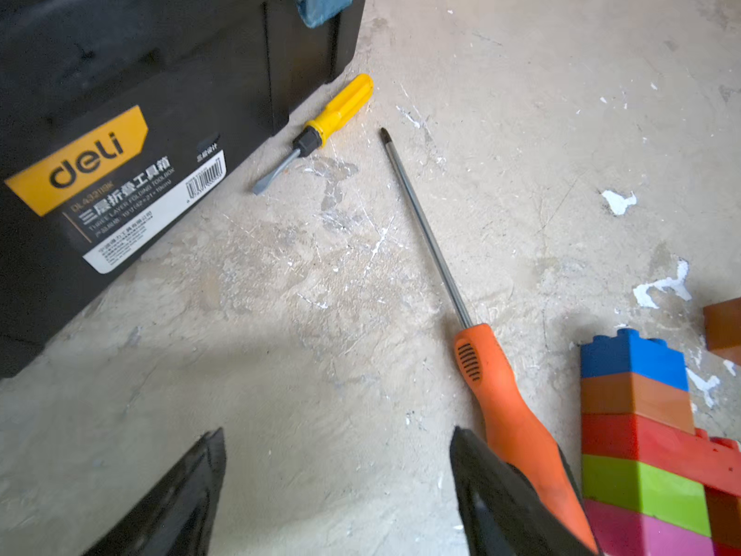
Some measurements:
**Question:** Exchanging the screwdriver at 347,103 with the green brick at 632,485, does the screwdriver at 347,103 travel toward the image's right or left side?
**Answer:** right

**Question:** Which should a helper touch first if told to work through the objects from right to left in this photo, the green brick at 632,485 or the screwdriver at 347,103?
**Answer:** the green brick

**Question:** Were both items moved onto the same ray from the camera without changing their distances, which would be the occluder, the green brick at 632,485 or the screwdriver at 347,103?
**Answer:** the green brick

